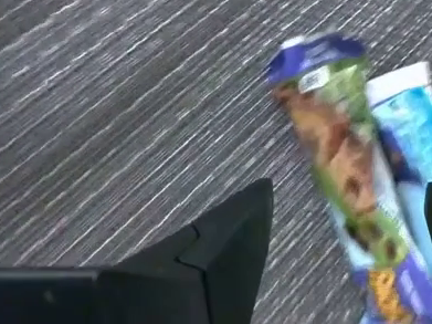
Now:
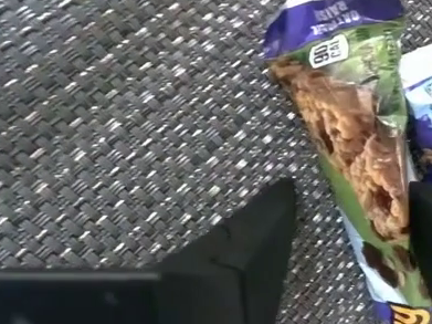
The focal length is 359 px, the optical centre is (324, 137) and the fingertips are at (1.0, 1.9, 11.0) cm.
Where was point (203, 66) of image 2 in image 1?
[223, 91]
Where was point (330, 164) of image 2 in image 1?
[316, 161]
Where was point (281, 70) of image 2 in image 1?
[280, 92]
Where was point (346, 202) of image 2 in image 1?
[328, 190]
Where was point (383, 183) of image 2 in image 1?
[355, 175]
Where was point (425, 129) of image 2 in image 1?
[389, 136]
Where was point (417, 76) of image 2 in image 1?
[382, 96]
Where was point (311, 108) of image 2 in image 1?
[302, 121]
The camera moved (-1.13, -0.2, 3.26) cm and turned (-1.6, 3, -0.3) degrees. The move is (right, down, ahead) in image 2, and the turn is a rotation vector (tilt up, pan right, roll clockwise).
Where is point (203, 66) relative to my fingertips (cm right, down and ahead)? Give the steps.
Match in image 1: (223, 91)
Lens distortion: small
Corrected for the turn = (223, 91) rotated by (1.6, -3, 0.3) degrees = (202, 79)
Disparity in y = 79 - 66 = 13 px
Pixels from centre = 79 - 137 = -58 px
Depth = (focal length × move down - pixels from centre × move ahead) / disparity = (359 × (-0.2) - (-58) × 3.26) / 13 = (-71.8 - (-189.08)) / 13 = 117.28 / 13 = 9.0 cm
Right of the camera = (x - centre x) × depth / focal length = (203 - 324) × 9.0 / 359 = -3.0 cm
Down from the camera = (y - centre y) × depth / focal length = (66 - 137) × 9.0 / 359 = -1.8 cm
From the fingertips = (right, down, depth) - fingertips = (-3.0, -1.8, 9.0) - (1.0, 1.9, 11.0) = (-4.0, -3.7, -2.0) cm
Would closing now pinch that exact spot? no
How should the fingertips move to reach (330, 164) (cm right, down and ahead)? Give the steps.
Match in image 1: (316, 161)
Lens distortion: small
Corrected for the turn = (316, 161) rotated by (1.6, -3, 0.3) degrees = (297, 151)
Disparity in x = 297 - 330 = -33 px
Pixels from centre = 297 - 324 = -27 px
Depth = (focal length × move right - pixels from centre × move ahead) / disparity = (359 × (-1.13) - (-27) × 3.26) / (-33) = (-405.67 - (-88.02)) / (-33) = -317.65 / (-33) = 9.6 cm
Right of the camera = (x - centre x) × depth / focal length = (330 - 324) × 9.6 / 359 = 0.2 cm
Down from the camera = (y - centre y) × depth / focal length = (164 - 137) × 9.6 / 359 = 0.7 cm
From the fingertips = (right, down, depth) - fingertips = (0.2, 0.7, 9.6) - (1.0, 1.9, 11.0) = (-0.8, -1.2, -1.4) cm
Would closing now pinch that exact spot? maybe
